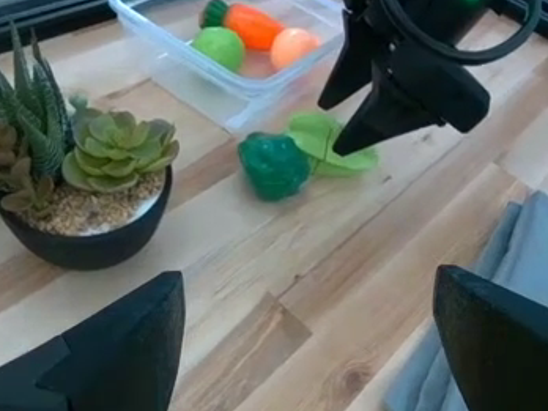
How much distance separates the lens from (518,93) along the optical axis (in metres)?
0.563

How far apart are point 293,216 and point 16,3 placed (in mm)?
2088

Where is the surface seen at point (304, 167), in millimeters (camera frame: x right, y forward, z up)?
(22, 379, 28)

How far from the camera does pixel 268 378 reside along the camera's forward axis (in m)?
0.299

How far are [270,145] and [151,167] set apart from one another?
10.7 centimetres

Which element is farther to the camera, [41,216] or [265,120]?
[265,120]

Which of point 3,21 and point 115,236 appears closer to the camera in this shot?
point 115,236

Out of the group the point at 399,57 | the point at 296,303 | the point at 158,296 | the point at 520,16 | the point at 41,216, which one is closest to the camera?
the point at 158,296

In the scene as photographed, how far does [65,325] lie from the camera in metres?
0.295

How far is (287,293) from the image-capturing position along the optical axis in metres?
0.340

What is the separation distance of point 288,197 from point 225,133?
0.082m

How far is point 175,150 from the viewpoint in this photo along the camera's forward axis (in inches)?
11.71

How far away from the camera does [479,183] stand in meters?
0.452

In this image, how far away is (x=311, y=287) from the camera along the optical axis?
1.136 feet

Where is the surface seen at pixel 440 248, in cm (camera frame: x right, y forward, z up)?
(12.6, 39.2, -3.2)

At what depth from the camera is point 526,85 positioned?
1.890ft

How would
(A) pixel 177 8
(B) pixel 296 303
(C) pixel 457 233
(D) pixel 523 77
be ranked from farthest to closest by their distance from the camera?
(D) pixel 523 77
(A) pixel 177 8
(C) pixel 457 233
(B) pixel 296 303

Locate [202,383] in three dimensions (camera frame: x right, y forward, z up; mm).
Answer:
(-41, 290, -101)

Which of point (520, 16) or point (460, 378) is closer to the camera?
point (460, 378)

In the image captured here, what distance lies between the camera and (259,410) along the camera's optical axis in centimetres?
28.7

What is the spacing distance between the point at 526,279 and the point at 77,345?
349 mm

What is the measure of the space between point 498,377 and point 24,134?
248 millimetres

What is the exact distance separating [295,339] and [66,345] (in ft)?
0.853
